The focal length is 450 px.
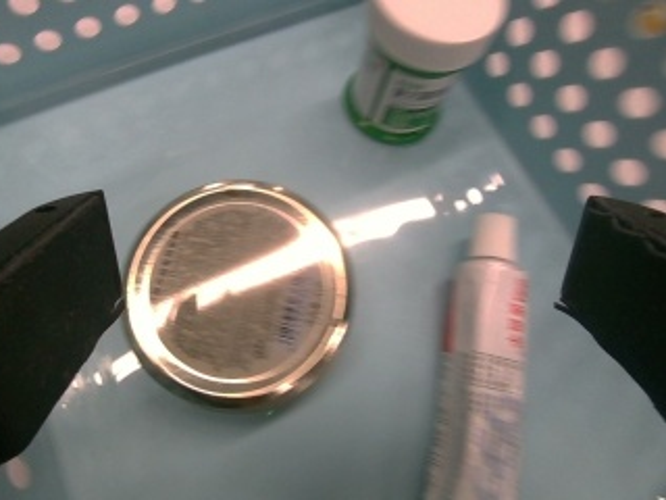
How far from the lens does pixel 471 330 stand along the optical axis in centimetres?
14.0

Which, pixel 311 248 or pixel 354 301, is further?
pixel 354 301

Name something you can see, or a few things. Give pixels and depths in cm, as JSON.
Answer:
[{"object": "round metal tin", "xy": [236, 294], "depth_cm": 13.2}, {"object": "white tube", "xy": [481, 353], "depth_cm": 13.7}, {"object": "small white-capped bottle", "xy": [411, 63], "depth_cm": 14.0}]

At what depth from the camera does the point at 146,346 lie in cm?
12.6

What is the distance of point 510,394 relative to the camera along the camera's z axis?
0.445 feet

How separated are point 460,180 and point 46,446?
0.169m

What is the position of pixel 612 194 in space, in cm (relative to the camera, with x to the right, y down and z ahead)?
(9.1, -1.8, 15.1)

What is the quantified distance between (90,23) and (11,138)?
0.178 feet

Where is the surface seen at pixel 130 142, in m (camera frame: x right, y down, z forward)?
(-0.079, -0.042, 0.172)

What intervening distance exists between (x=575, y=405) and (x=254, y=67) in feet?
0.573

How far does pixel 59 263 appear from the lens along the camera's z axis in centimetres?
6.5

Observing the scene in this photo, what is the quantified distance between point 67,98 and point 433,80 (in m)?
0.142

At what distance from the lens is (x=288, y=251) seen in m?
0.137

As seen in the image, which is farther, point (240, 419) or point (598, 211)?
point (240, 419)

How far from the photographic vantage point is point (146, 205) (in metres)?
0.164

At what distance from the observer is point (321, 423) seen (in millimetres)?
146

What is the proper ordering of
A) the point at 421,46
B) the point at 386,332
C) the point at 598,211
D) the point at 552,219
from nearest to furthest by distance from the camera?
the point at 598,211 < the point at 421,46 < the point at 386,332 < the point at 552,219

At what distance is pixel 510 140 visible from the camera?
18.1 centimetres
